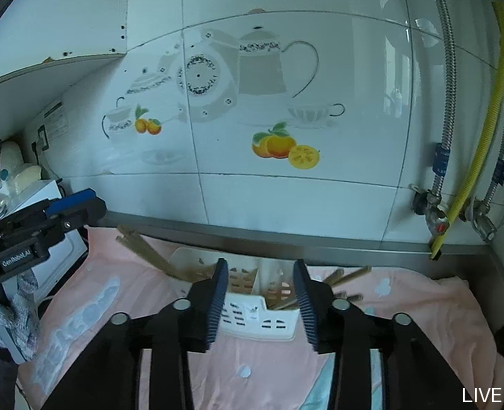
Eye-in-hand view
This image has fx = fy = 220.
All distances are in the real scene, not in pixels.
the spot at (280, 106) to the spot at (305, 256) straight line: 25 cm
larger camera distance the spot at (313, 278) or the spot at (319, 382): the spot at (313, 278)
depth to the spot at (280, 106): 27 cm
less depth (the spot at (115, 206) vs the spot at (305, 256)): the spot at (305, 256)
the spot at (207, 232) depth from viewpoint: 40 cm
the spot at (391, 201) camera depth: 29 cm
